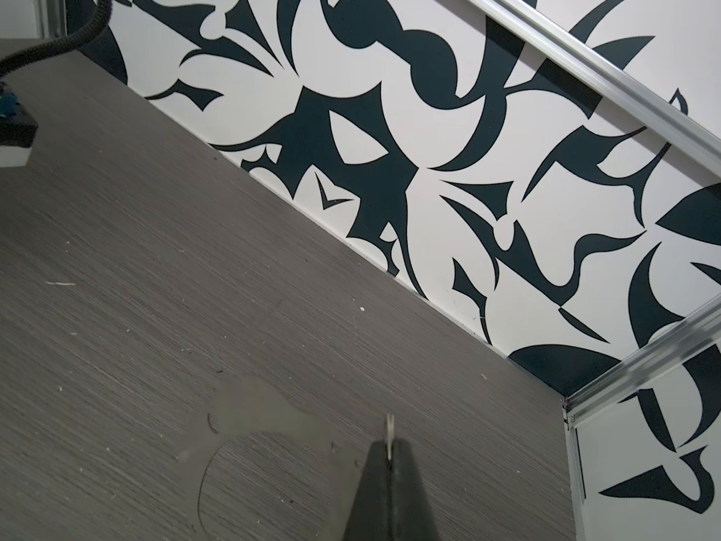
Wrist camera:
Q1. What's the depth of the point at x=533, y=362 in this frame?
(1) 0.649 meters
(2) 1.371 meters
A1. 1

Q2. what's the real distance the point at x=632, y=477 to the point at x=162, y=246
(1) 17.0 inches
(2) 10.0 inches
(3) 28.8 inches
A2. 3

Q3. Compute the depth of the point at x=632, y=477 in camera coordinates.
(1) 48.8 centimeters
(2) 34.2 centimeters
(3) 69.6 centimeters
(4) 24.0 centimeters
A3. 1

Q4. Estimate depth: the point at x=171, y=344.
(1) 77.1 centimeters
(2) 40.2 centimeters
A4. 2

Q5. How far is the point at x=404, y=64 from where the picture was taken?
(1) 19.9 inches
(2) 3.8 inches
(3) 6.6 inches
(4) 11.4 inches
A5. 1

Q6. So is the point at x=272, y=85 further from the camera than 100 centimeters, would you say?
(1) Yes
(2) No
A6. 2

